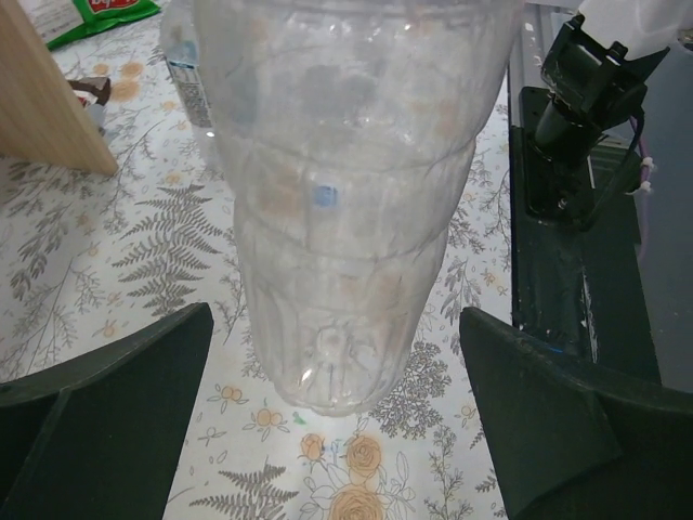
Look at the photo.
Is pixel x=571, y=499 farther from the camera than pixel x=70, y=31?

Nope

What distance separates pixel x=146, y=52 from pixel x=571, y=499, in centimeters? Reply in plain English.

About 64.7 centimeters apart.

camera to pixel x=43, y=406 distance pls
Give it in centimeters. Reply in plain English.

Depth: 6.8 centimeters.

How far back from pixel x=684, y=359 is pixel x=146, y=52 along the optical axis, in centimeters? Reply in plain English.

18.7 centimeters more distance.

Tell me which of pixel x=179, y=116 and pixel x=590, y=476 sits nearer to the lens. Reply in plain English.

The nearer one is pixel x=590, y=476.

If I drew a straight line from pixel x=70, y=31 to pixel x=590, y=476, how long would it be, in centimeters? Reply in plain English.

Roughly 70.4 centimeters in a straight line.

